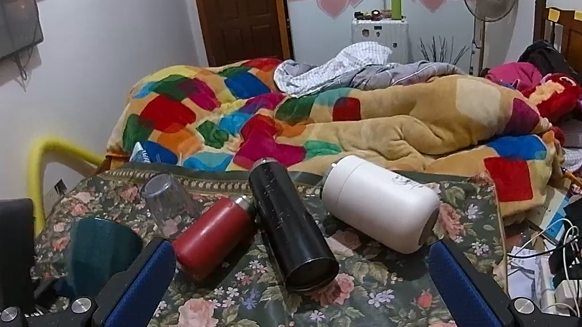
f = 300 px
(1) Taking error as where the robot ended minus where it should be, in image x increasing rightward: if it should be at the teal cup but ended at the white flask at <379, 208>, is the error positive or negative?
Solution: positive
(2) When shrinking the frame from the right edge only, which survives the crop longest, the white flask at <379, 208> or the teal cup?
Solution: the teal cup
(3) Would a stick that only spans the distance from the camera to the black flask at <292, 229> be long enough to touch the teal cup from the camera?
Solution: yes
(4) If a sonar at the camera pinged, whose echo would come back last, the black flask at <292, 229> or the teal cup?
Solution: the black flask
